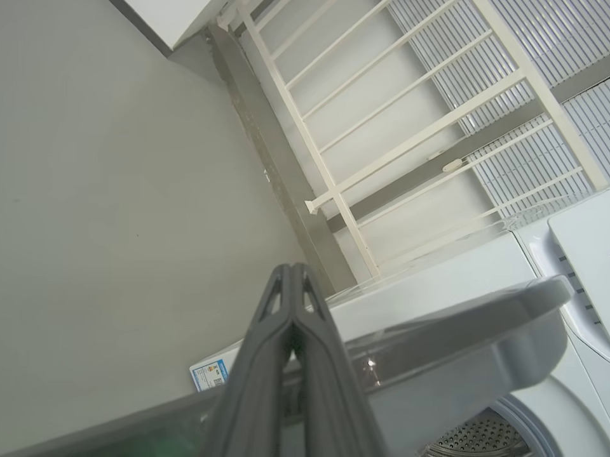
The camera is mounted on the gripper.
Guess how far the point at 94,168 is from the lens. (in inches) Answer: about 28 inches
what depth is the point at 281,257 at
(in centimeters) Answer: about 119 centimeters
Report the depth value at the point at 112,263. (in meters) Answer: about 0.65 meters
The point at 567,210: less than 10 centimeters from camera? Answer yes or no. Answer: no
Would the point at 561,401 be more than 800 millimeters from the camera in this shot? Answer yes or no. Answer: no
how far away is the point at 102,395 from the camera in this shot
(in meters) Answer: about 0.52 meters
